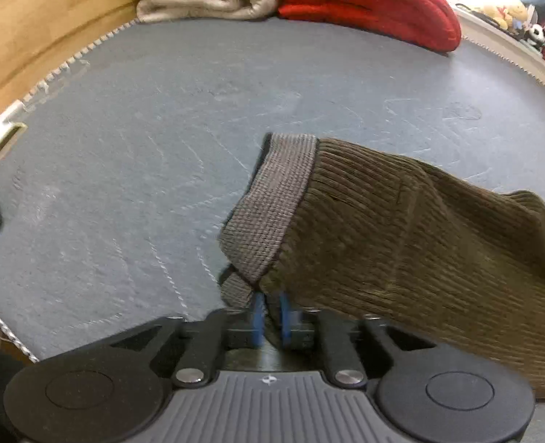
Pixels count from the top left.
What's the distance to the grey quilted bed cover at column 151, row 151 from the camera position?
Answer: 11.4 in.
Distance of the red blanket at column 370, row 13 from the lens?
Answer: 22.1 in.
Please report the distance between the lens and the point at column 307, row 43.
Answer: 20.2 in.
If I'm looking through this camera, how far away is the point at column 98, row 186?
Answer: 10.3 in.
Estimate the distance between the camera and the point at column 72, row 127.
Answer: 13.6 in.
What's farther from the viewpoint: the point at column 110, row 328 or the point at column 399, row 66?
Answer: The point at column 399, row 66.
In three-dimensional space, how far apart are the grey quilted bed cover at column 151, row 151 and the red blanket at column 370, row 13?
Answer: 27.9 in.
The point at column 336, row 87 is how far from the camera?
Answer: 15.0 in.
